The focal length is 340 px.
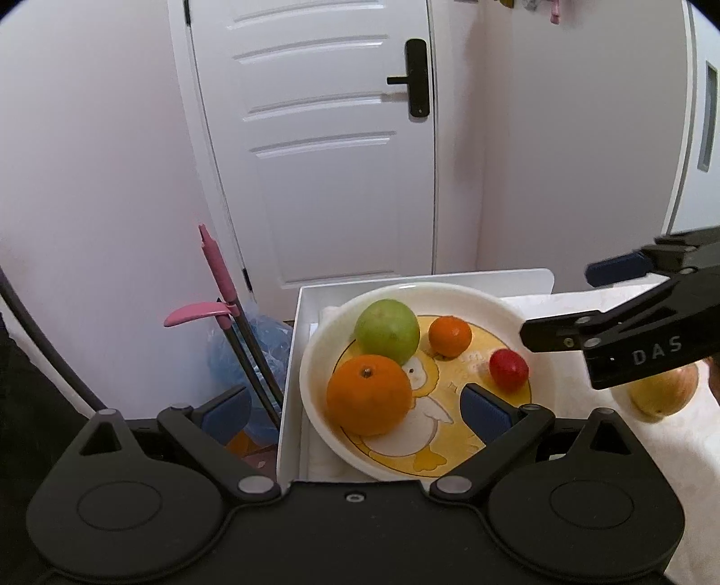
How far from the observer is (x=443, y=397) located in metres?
0.249

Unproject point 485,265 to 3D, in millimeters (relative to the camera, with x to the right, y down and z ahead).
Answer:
(511, -184, 1242)

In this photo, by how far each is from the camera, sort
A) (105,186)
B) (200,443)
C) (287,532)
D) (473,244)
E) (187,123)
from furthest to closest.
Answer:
(473,244)
(187,123)
(105,186)
(200,443)
(287,532)

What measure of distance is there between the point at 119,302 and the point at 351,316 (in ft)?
1.967

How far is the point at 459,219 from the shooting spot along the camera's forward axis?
47.38 inches

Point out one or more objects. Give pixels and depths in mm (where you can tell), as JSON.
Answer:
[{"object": "yellow mango", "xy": [662, 392]}, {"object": "blue bag", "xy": [266, 342]}, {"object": "white plate", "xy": [308, 369], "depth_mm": 242}, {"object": "door", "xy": [338, 180], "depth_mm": 1094}, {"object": "pink-handled broom", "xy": [216, 270], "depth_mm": 402}, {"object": "green apple", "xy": [387, 332], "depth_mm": 251}]

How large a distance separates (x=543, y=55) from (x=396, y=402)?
2.800ft

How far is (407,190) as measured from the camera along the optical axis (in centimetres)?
112.7

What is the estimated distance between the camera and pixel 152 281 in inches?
29.36

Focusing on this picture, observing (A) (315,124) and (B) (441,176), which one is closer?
(A) (315,124)

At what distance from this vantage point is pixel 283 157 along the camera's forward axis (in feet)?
3.374

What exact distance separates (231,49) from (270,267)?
85.1cm

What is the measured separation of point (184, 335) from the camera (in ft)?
2.945

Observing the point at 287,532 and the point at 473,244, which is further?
the point at 473,244

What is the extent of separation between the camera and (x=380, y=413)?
20.6 centimetres

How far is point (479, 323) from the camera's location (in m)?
0.301

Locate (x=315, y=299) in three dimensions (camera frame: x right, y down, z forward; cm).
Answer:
(-3.8, -1.2, 31.6)

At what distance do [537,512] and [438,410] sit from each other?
0.650ft
